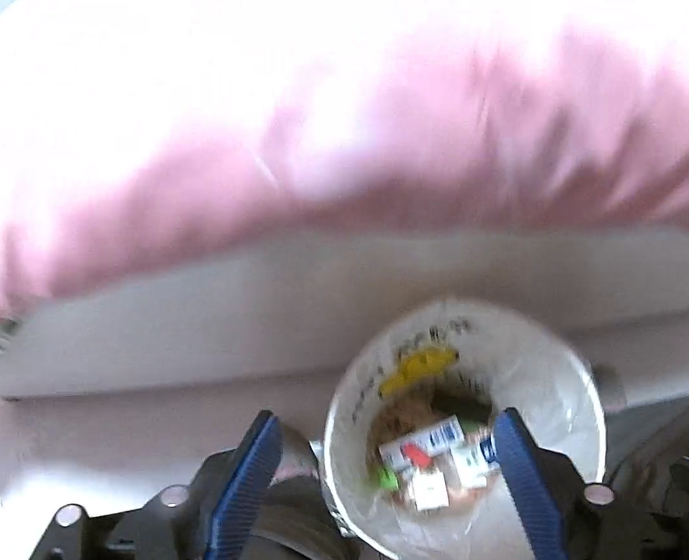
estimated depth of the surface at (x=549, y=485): 2.8 inches
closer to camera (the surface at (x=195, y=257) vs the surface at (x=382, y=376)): The surface at (x=195, y=257)
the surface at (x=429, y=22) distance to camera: 4.4 inches
